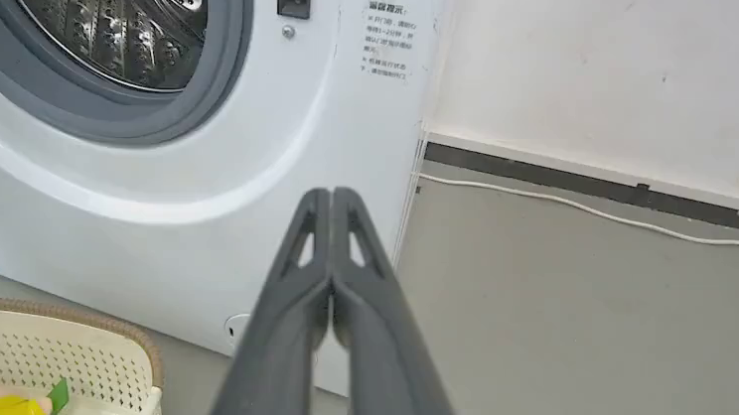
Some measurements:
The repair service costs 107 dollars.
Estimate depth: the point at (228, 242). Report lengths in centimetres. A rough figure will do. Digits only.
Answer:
47
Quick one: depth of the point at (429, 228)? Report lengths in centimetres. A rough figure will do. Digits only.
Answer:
87
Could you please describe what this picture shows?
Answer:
A gripper points toward a white front-loading washing machine on a grey floor, with a cream basket at the lower left and a white cable along the wall.
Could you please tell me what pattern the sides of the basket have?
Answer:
The basket's sides have a pattern of small holes.
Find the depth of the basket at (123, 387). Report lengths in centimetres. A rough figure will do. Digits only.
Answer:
54
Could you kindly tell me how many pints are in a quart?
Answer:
Two pints.
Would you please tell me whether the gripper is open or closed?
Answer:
It is closed.
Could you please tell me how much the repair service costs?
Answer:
The repair service costs 107 dollars.
